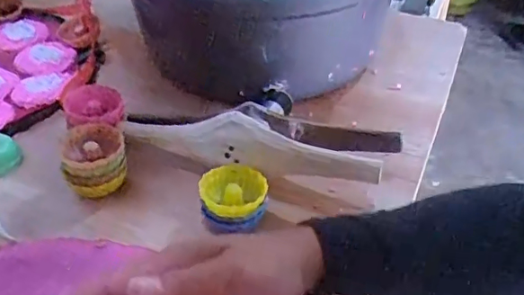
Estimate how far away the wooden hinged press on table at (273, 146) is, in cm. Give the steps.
Edges: (123, 124), (383, 166)
True size ≈ 27.0 cm
Size in pixels = √((383 − 123)² + (166 − 124)²) = 263 px
Focal length ≈ 520 px
Distance = focal length × true size / size in pixels = 520 × 27.0 / 263 = 53.4 cm
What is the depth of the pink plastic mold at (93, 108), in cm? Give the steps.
Edges: (61, 105), (124, 105)
True size ≈ 6.8 cm
Size in pixels = 124 − 61 = 63 px
Distance = focal length × true size / size in pixels = 520 × 6.8 / 63 = 56.1 cm
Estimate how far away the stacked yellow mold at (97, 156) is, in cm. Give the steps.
Edges: (93, 123), (93, 198)
True size ≈ 7.6 cm
Size in pixels = 198 − 123 = 75 px
Distance = focal length × true size / size in pixels = 520 × 7.6 / 75 = 52.7 cm
